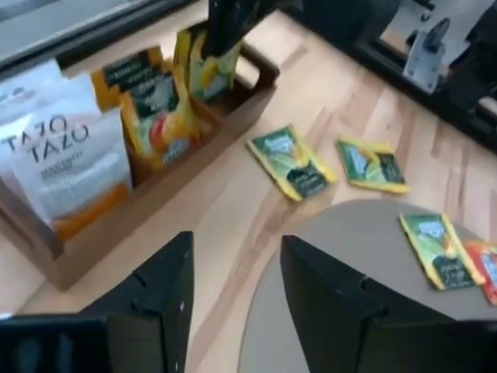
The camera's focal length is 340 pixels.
Prompt: To centre the yellow-green tea sachet at <451, 270> in the frame, would a right or left pan of the camera help?
Response: right

Prompt: If this photo were rotated 90 degrees counterclockwise, would the yellow-green tea sachet at <451, 270> end up nearer the top or bottom?
Response: top

